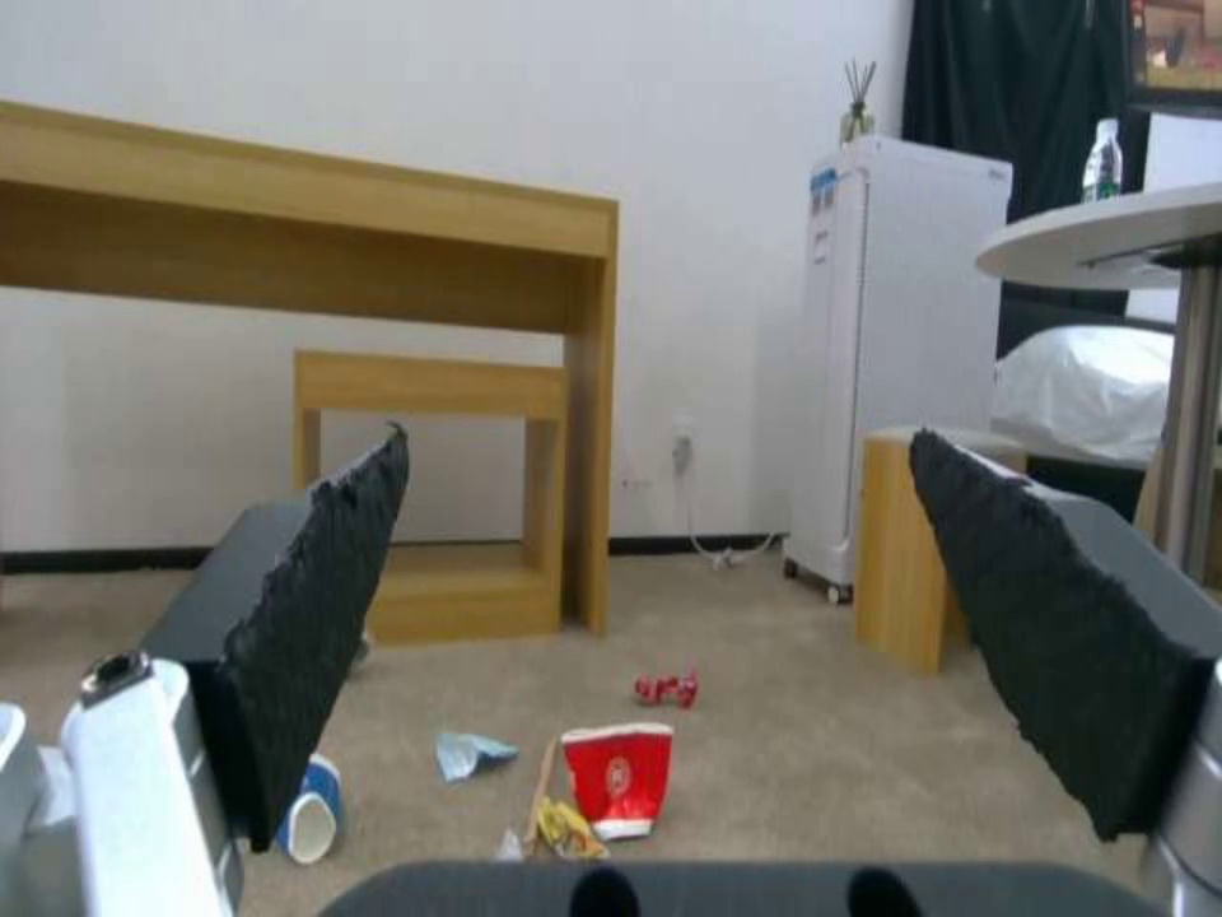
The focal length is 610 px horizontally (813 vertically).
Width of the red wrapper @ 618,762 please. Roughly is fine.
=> approximately 5 inches
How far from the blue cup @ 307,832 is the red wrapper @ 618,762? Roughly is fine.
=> approximately 16 inches
